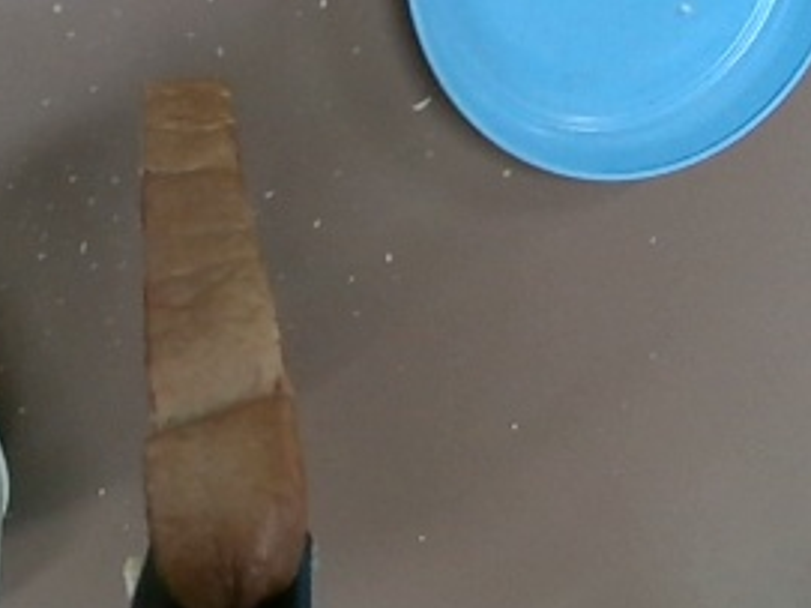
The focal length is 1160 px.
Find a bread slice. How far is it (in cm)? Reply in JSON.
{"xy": [225, 507], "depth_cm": 13.2}
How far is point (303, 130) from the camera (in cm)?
47.6
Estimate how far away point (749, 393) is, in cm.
56.1
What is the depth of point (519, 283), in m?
0.517
